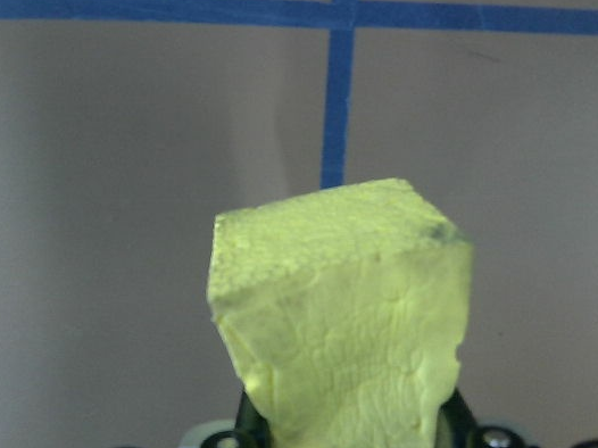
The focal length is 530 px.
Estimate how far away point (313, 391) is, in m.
0.11
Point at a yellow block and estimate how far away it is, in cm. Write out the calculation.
Location: (338, 285)
Opposite edges: (217, 327), (464, 327)
Size in the image = 464 - 217 = 247 px
Actual size ~ 5.4 cm
Distance from the camera = focal length * actual size / size in the image = 530 * 5.4 / 247 = 11.6 cm
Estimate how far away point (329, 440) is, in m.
0.12
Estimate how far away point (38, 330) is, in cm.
23.0
